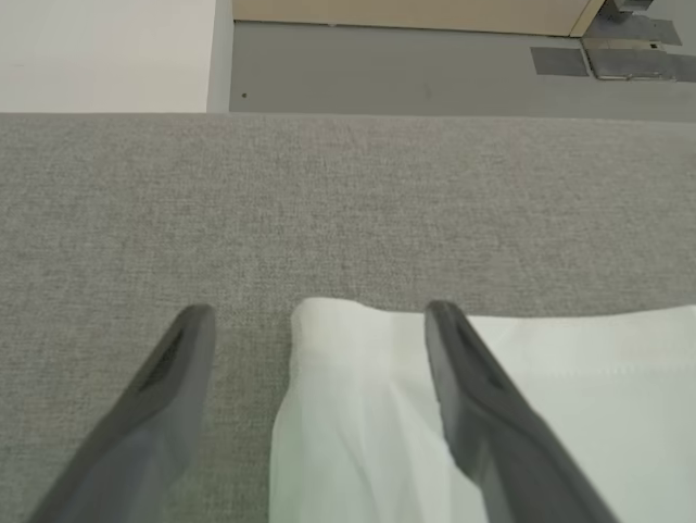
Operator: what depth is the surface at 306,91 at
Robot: About 64.2 cm from the camera.
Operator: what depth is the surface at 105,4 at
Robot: About 48.4 cm from the camera.
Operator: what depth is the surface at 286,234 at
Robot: About 16.8 cm from the camera.
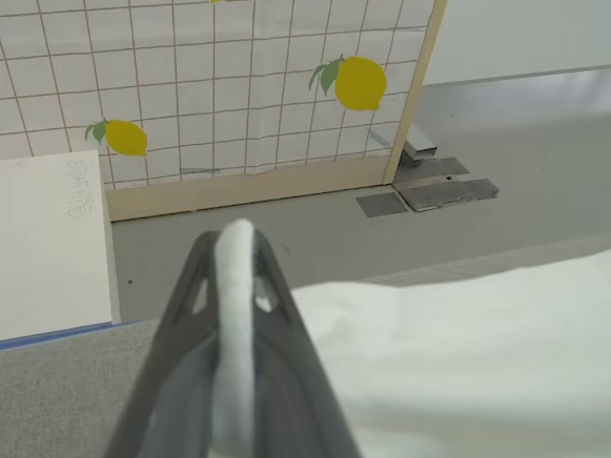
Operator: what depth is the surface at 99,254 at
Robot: About 52.1 cm from the camera.
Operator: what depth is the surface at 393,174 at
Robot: About 89.1 cm from the camera.
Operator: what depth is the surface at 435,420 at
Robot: About 21.1 cm from the camera.
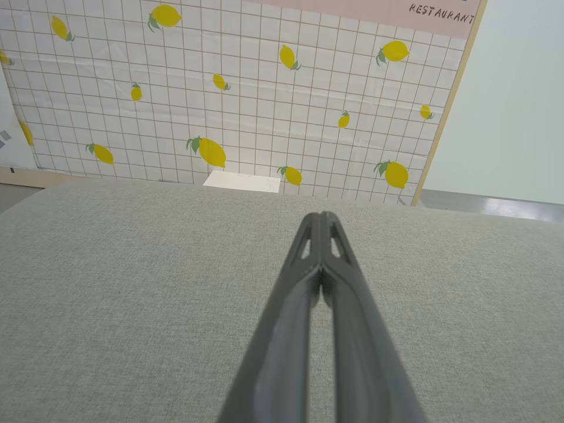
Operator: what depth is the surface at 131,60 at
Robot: About 76.4 cm from the camera.
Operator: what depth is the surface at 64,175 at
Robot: About 95.4 cm from the camera.
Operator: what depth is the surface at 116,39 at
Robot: About 73.8 cm from the camera.
